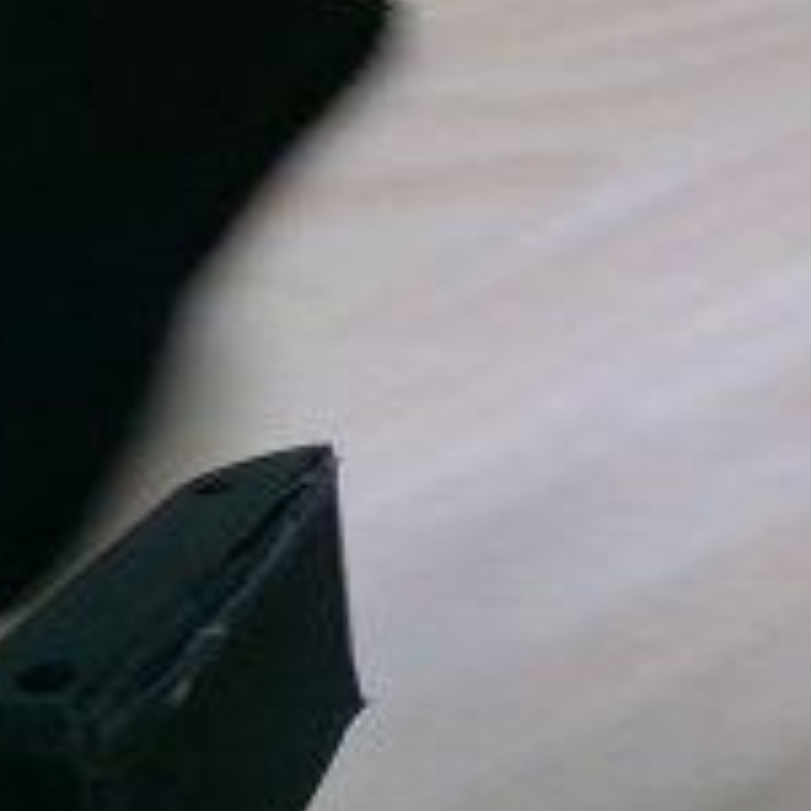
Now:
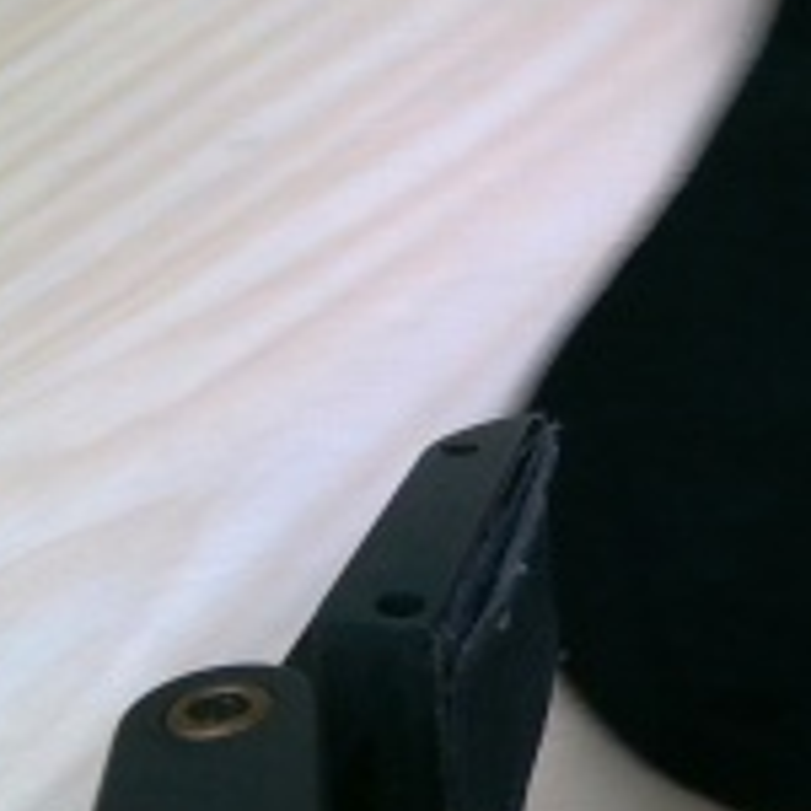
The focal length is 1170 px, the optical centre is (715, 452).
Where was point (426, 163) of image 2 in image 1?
out of view
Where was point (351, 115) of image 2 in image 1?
out of view
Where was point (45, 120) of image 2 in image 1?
out of view
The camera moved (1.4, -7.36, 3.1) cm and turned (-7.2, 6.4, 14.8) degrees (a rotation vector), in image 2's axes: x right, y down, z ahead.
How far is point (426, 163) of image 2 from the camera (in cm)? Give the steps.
In image 1: out of view, so can't triangulate
Depth ≈ 19.2 cm
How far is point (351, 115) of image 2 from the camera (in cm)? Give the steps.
In image 1: out of view, so can't triangulate
Depth ≈ 19.4 cm
